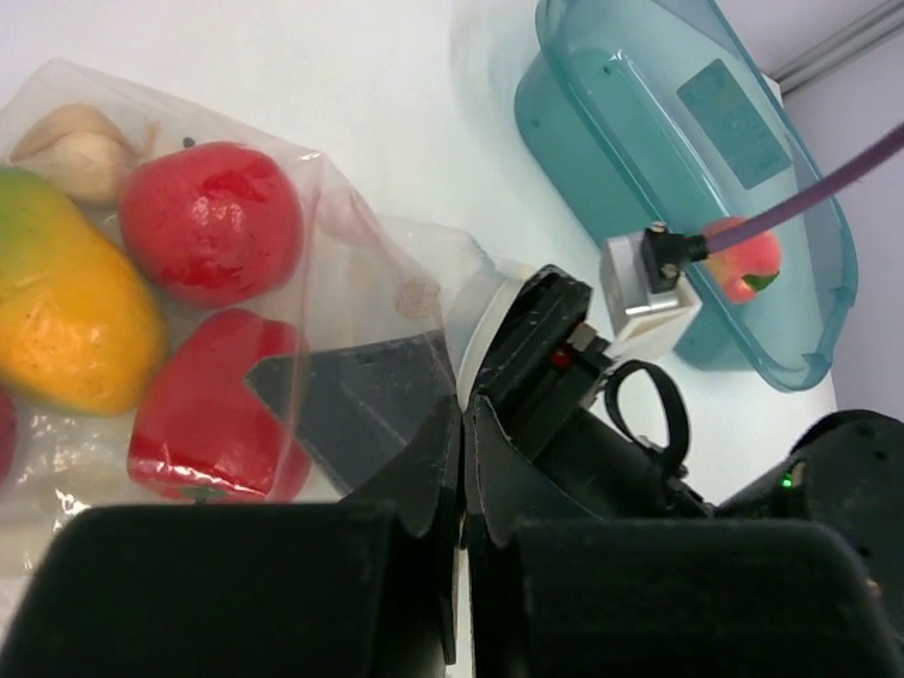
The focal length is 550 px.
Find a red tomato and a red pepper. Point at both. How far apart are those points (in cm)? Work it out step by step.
Red tomato: pixel (212, 222), depth ≈ 22.1 cm
Red pepper: pixel (198, 417), depth ≈ 21.7 cm
Difference in the image plane ≈ 7.8 cm
Depth difference = 22.1 − 21.7 = 0.4 cm
Straight-line distance = √(difference in the image plane² + depth difference²) = √(7.8² + 0.4²) = 7.8 cm
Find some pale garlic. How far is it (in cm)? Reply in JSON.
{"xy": [78, 149], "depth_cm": 22.4}
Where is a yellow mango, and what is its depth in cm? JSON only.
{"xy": [64, 311], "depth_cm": 19.0}
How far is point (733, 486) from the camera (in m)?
0.476
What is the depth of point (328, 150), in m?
0.345
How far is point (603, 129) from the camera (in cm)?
36.3
